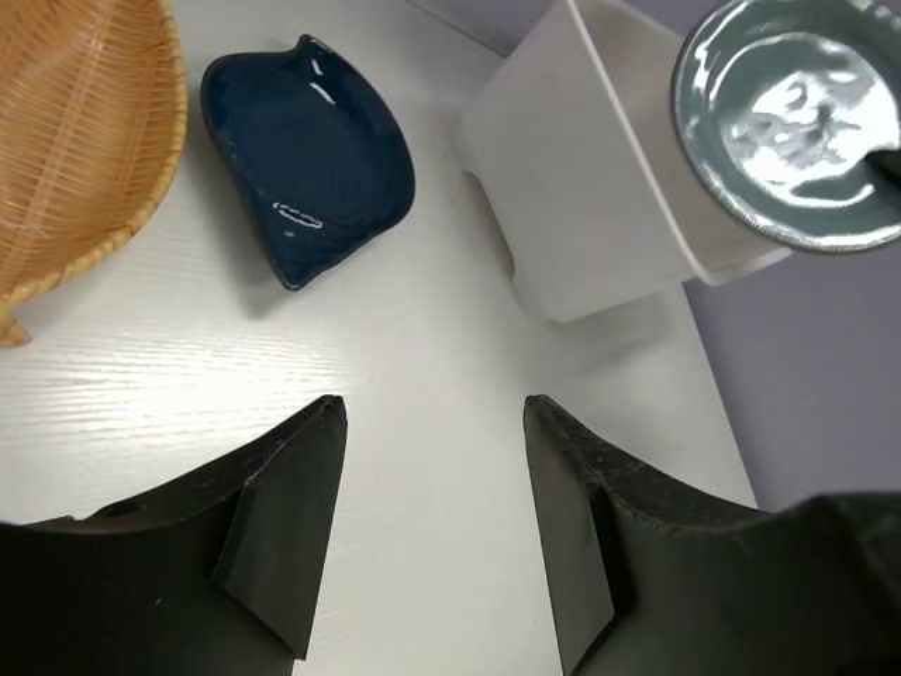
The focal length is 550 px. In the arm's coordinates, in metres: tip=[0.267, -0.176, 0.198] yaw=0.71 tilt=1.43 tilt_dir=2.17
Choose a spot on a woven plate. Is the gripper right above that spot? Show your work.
Woven plate: at (92, 76)
Spot straight below the gripper: (199, 517)
Error right in the image ~ -0.114 m
Error up in the image ~ 0.226 m
Image right, in the arm's axes = (cos(yaw), sin(yaw)) = (cos(0.71), sin(0.71)) = (0.758, 0.652)
Image up, in the arm's axes = (-sin(yaw), cos(yaw)) = (-0.652, 0.758)
Move = error right * image right + error up * image up = -0.114 * (0.758, 0.652) + 0.226 * (-0.652, 0.758) = (-0.234, 0.097) m
Target = tip + move = (0.267, -0.176) + (-0.234, 0.097) = (0.033, -0.079) m
Distance to move = sqrt((-0.234)**2 + 0.097**2) = 0.253 m
Lined up (within 0.02 m)? 0.253 >= 0.02, so no
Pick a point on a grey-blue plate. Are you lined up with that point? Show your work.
Grey-blue plate: at (786, 85)
Spot straight below the gripper: (199, 517)
Error right in the image ~ 0.265 m
Error up in the image ~ 0.299 m
Image right, in the arm's axes = (cos(yaw), sin(yaw)) = (cos(0.71), sin(0.71)) = (0.758, 0.652)
Image up, in the arm's axes = (-sin(yaw), cos(yaw)) = (-0.652, 0.758)
Move = error right * image right + error up * image up = 0.265 * (0.758, 0.652) + 0.299 * (-0.652, 0.758) = (0.006, 0.399) m
Target = tip + move = (0.267, -0.176) + (0.006, 0.399) = (0.273, 0.223) m
Distance to move = sqrt(0.006**2 + 0.399**2) = 0.399 m
Lined up (within 0.02 m)? 0.399 >= 0.02, so no
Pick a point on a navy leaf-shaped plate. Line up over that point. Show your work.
Navy leaf-shaped plate: at (311, 144)
Spot straight below the gripper: (199, 517)
Error right in the image ~ 0.013 m
Error up in the image ~ 0.253 m
Image right, in the arm's axes = (cos(yaw), sin(yaw)) = (cos(0.71), sin(0.71)) = (0.758, 0.652)
Image up, in the arm's axes = (-sin(yaw), cos(yaw)) = (-0.652, 0.758)
Move = error right * image right + error up * image up = 0.013 * (0.758, 0.652) + 0.253 * (-0.652, 0.758) = (-0.155, 0.200) m
Target = tip + move = (0.267, -0.176) + (-0.155, 0.200) = (0.112, 0.024) m
Distance to move = sqrt((-0.155)**2 + 0.200**2) = 0.253 m
Already lined up (within 0.02 m)? 0.253 >= 0.02, so no
